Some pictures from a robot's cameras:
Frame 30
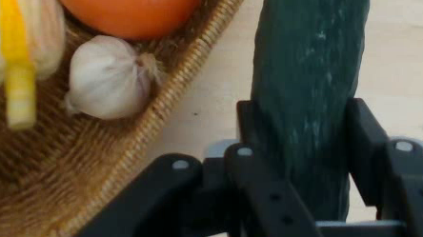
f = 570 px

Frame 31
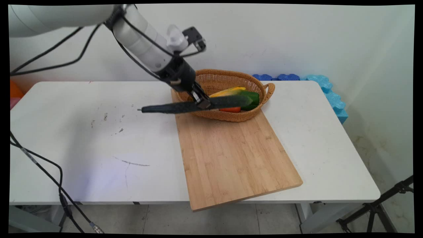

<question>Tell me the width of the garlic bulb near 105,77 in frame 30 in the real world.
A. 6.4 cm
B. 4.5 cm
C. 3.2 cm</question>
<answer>B</answer>
